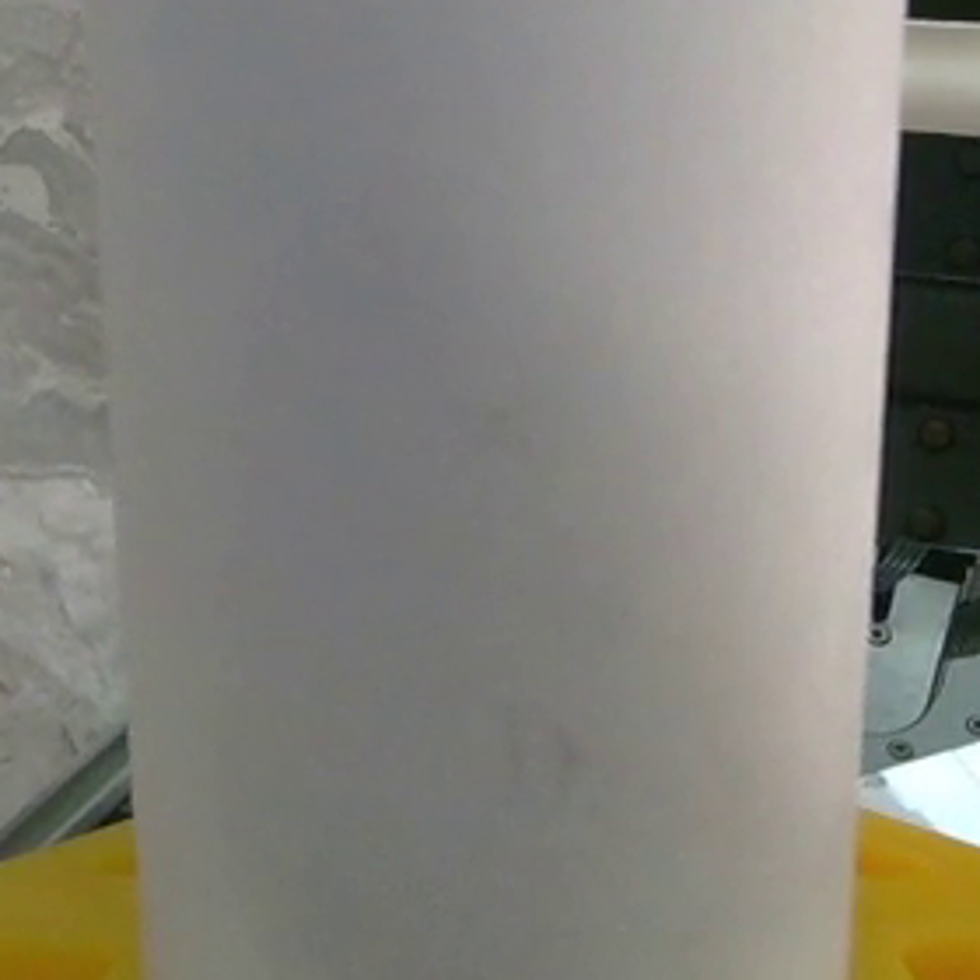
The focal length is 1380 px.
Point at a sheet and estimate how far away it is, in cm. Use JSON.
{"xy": [491, 204], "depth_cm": 4.5}
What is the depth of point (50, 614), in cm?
49.4
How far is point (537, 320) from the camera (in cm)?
4.5
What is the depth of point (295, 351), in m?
0.05
